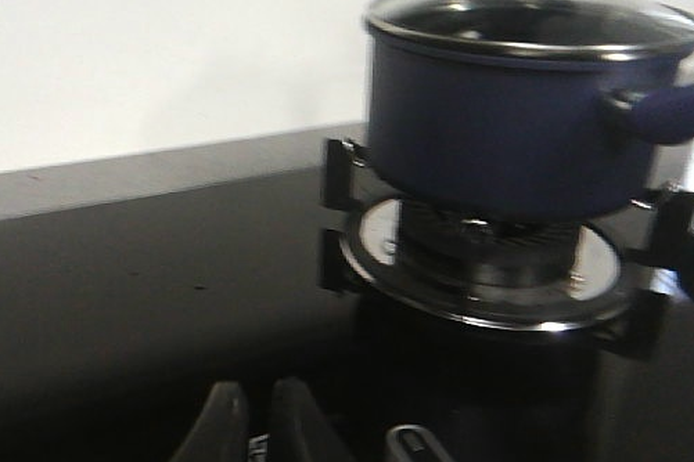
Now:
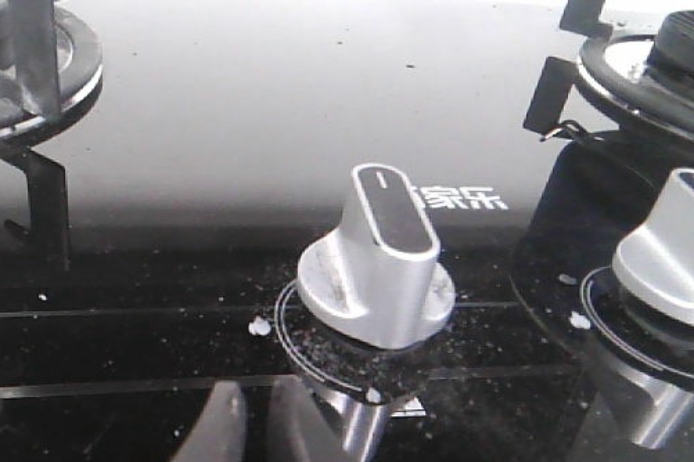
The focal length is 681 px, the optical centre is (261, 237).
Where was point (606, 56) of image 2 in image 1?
[363, 233]
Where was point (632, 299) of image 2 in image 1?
out of view
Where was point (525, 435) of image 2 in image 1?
out of view
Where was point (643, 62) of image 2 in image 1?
[392, 234]
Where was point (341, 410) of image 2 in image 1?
out of view
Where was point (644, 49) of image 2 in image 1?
[393, 215]
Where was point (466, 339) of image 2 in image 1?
out of view
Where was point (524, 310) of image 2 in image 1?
out of view
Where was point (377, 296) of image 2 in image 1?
out of view
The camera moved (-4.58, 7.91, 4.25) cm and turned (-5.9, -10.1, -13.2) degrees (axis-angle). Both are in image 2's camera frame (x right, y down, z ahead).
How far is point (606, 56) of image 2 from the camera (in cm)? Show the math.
Same point in image 1: (363, 233)
Lens distortion: small
Corrected for the turn = (363, 233) rotated by (5.9, 10.1, 13.2) degrees = (497, 200)
Shift in y = 200 - 56 = 144 px
Pixels from centre = 200 - 237 = -37 px
Depth = (focal length · move down - pixels from centre · move ahead) / shift = (681 · 7.91 - (-37) · 4.25) / 144 = (5386.71 - (-157.25)) / 144 = 5543.96 / 144 = 38.5 cm
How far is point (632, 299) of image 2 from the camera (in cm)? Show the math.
Same point in image 1: out of view, so can't triangulate
Estimated depth ≈ 21.5 cm
